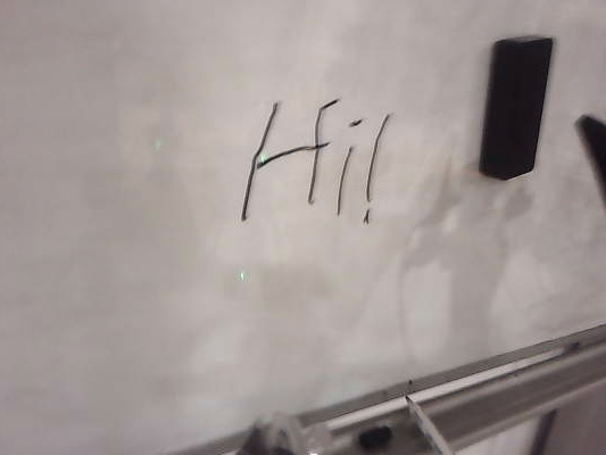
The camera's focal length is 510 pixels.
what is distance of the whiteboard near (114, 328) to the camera ~36.6 cm.
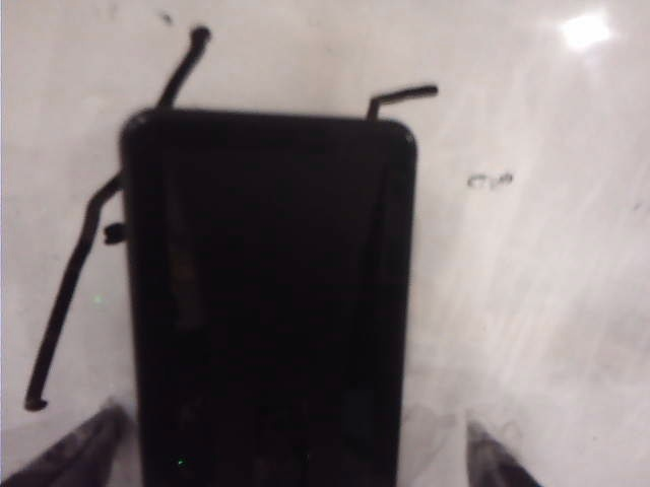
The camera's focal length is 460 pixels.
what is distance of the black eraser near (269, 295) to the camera ~9.8 cm.
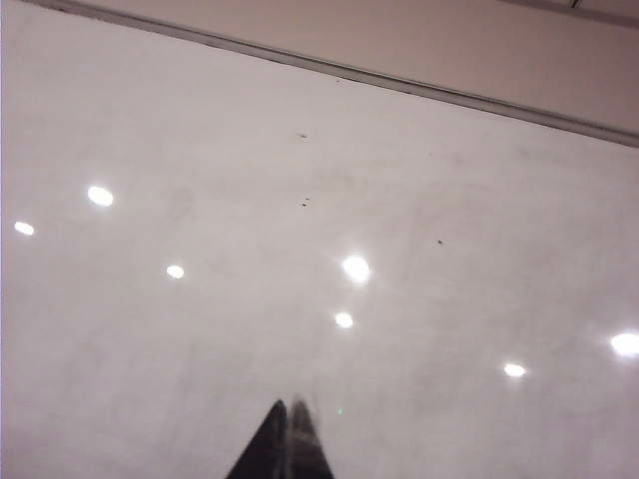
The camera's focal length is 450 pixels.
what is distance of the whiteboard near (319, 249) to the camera ~41.3 cm.
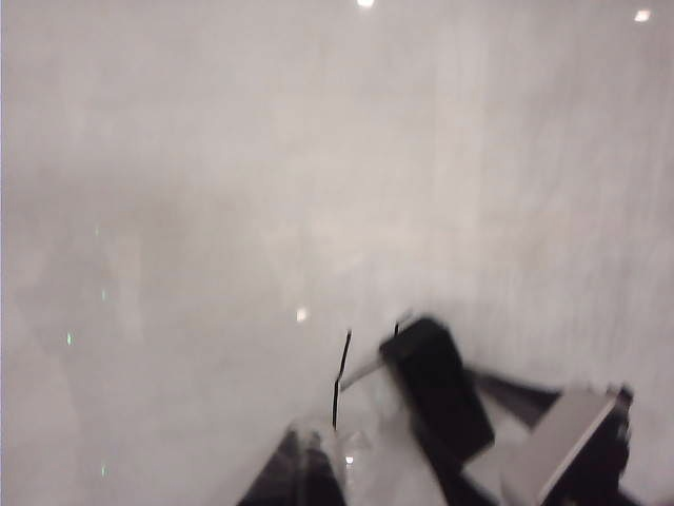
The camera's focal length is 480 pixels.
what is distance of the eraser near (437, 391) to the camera ~35.0 cm.
